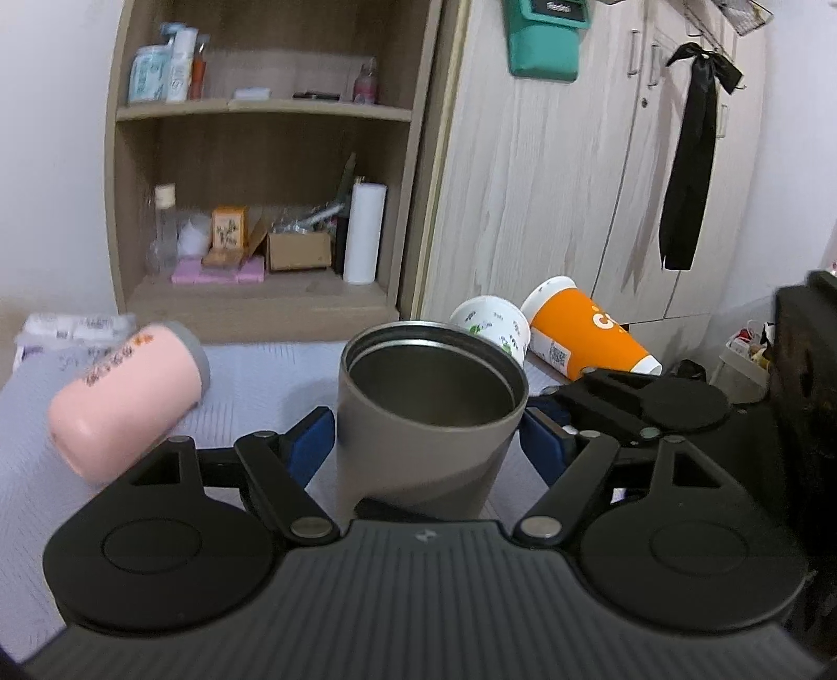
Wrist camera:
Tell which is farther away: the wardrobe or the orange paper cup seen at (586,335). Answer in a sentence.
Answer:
For the wardrobe versus the orange paper cup seen at (586,335), the deeper object is the wardrobe.
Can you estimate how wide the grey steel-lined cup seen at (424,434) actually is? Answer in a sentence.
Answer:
Measured across, the grey steel-lined cup seen at (424,434) comes to 0.063 m.
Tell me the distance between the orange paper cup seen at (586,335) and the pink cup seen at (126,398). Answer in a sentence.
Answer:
The orange paper cup seen at (586,335) and the pink cup seen at (126,398) sit about 0.346 m from each other.
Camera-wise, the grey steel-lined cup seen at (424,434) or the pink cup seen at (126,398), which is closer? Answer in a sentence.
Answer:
The nearer to the camera, of the grey steel-lined cup seen at (424,434) and the pink cup seen at (126,398), is the grey steel-lined cup.
